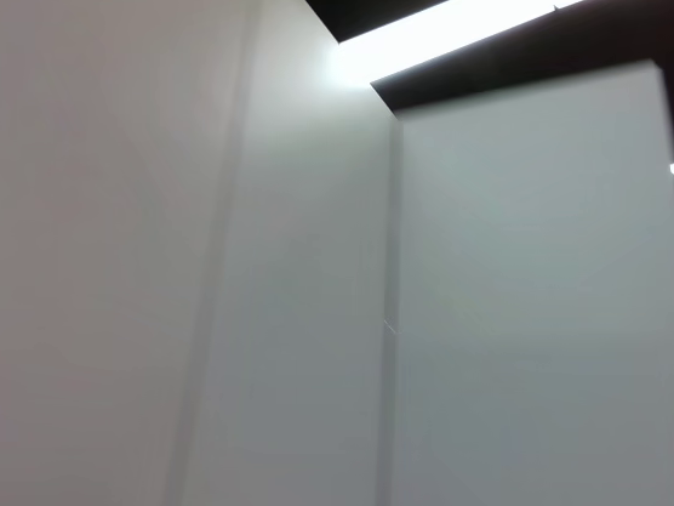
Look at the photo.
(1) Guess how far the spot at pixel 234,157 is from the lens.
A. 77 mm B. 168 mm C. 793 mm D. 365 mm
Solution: C.
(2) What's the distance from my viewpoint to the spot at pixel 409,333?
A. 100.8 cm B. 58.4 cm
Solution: A.
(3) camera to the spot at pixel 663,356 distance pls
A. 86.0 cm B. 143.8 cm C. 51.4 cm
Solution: A.
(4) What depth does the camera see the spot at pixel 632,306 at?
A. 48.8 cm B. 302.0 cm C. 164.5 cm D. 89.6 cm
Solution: D.
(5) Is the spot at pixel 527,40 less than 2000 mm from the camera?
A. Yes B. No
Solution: B.
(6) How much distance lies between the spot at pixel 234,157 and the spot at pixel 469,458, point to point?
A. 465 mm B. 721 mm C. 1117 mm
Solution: A.
